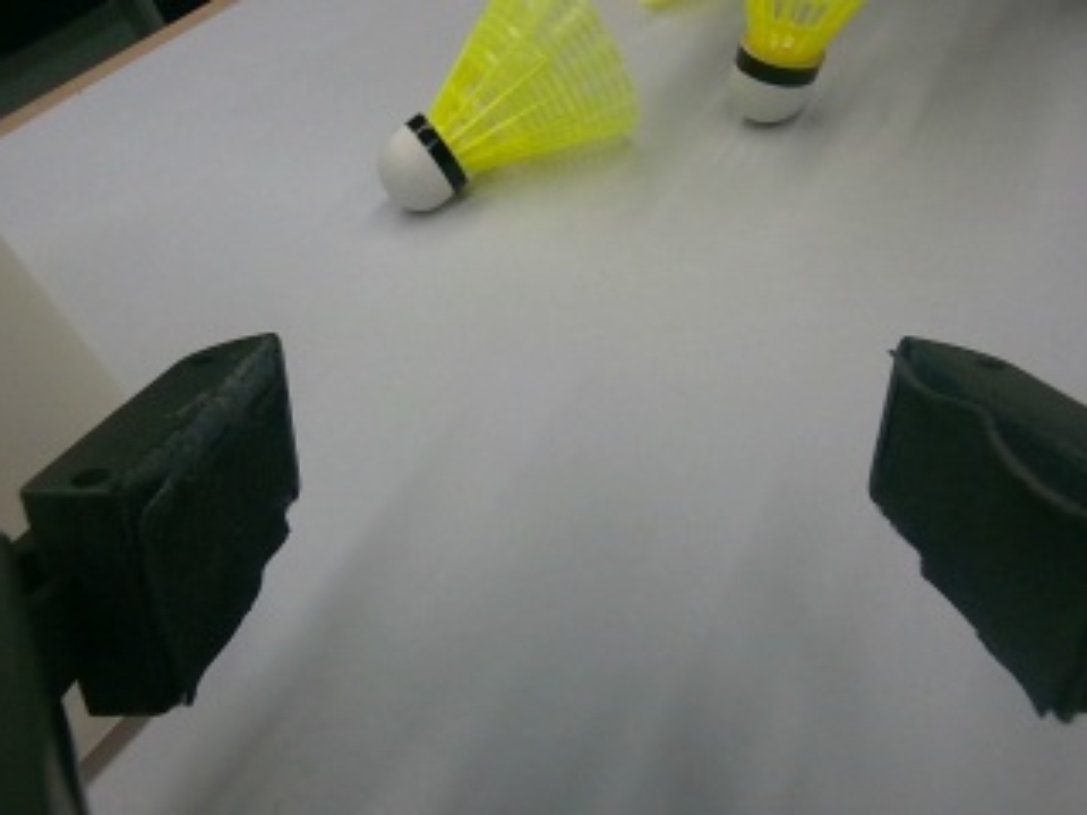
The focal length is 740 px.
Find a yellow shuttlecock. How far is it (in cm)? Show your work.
Pixel: (538, 96)
Endpoints: (398, 130), (613, 46)
Span in pixels = sqrt((613 - 398)^2 + (130 - 46)^2) = 231 px
True span: about 7.5 cm
Depth = focal length * true span / span in pixels = 740 * 7.5 / 231 = 24.0 cm
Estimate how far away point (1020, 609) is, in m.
0.074
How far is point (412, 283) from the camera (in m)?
0.225
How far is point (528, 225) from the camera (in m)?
0.235
